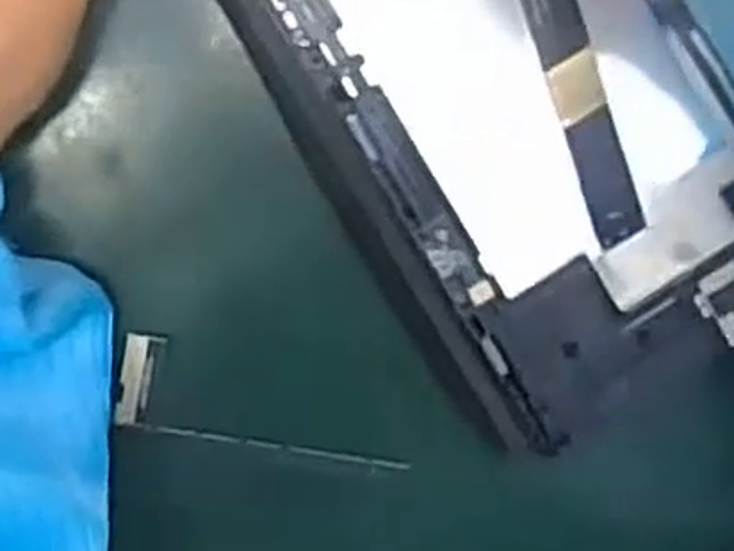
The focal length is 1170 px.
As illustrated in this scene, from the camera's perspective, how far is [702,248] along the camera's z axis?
31.0 centimetres

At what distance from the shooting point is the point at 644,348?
310 millimetres

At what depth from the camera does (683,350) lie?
1.202ft

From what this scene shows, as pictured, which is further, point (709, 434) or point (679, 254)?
point (709, 434)

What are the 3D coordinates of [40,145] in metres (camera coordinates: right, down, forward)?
(-0.084, -0.033, 0.299)

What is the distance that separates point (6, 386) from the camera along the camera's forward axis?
0.275 m

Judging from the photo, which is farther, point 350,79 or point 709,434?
point 709,434

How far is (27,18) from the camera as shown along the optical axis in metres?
0.250

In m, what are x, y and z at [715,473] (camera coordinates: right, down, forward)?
(0.108, 0.062, 0.366)

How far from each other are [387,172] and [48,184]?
88 mm

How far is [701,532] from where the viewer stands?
36.8cm

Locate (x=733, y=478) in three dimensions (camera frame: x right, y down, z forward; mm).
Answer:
(114, 63, 365)

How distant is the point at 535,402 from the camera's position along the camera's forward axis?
306 millimetres

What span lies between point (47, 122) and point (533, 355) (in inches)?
5.47

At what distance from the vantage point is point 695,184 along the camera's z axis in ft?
1.013

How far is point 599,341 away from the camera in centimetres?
30.6

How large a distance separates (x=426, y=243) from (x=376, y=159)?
25 millimetres

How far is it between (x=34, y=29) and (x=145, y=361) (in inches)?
3.82

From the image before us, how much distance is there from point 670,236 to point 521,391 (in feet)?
0.190
